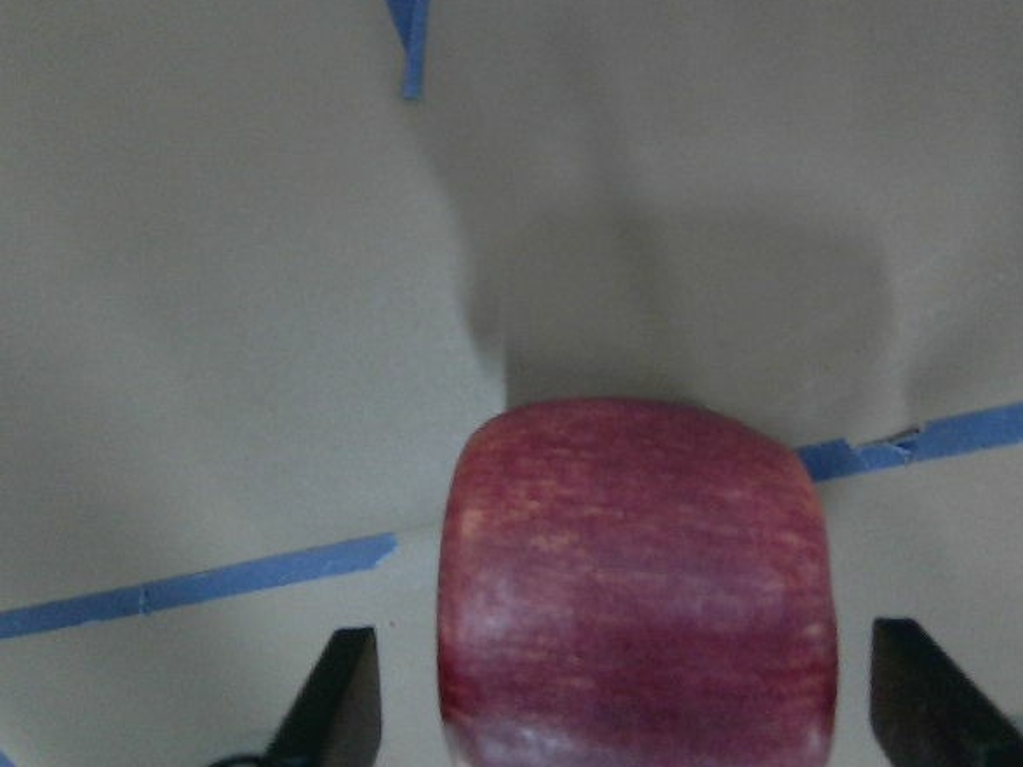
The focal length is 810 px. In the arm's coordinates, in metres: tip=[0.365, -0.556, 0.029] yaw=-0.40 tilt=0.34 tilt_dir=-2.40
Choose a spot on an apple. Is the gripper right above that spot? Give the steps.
Apple: pixel (635, 614)
Where the gripper would land: (630, 535)
Gap right in the image ≈ 0.004 m
Gap up in the image ≈ 0.031 m, after correcting for the viewing angle (in raw pixels, the point is below the landing spot)
Image right, in the arm's axes = (cos(yaw), sin(yaw)) = (cos(-0.40), sin(-0.40)) = (0.921, -0.389)
Image up, in the arm's axes = (-sin(yaw), cos(yaw)) = (0.389, 0.921)
Move = gap right × image right + gap up × image up = 0.004 × (0.921, -0.389) + 0.031 × (0.389, 0.921) = (0.016, 0.027) m
Target = tip + move = (0.365, -0.556) + (0.016, 0.027) = (0.381, -0.529) m
Length of the move = √(0.016² + 0.027²) = 0.031 m
Lined up (within 0.02 m)? 0.031 ≥ 0.02, so no
